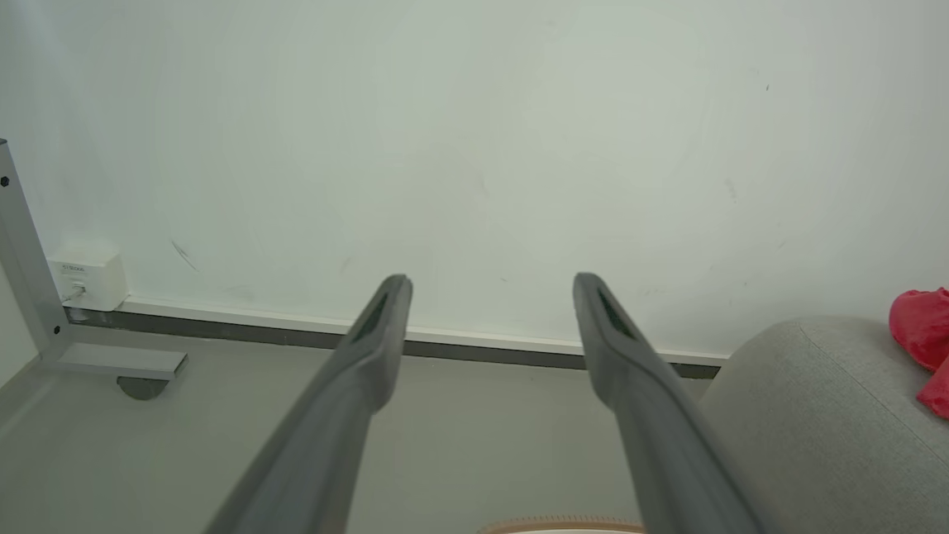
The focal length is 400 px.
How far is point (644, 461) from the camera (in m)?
0.067
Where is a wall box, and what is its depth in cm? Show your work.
Location: (86, 278)
Opposite edges: (81, 244), (96, 309)
Size in the image = sqrt((96 - 81)^2 + (309 - 244)^2) = 67 px
Physical size ≈ 10.9 cm
Distance = focal length * physical size / size in the image = 400 * 10.9 / 67 = 65.1 cm
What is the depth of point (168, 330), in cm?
71.3
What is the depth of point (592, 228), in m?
0.705
